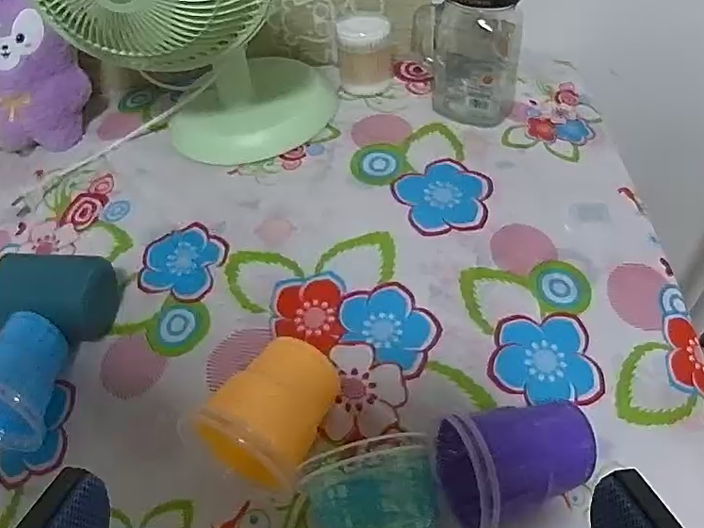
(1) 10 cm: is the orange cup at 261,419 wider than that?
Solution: no
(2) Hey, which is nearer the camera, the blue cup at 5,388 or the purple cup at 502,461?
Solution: the purple cup
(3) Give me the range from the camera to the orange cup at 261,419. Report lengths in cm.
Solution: 29.9 cm
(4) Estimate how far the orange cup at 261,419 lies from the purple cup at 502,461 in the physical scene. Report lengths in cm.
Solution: 12.5 cm
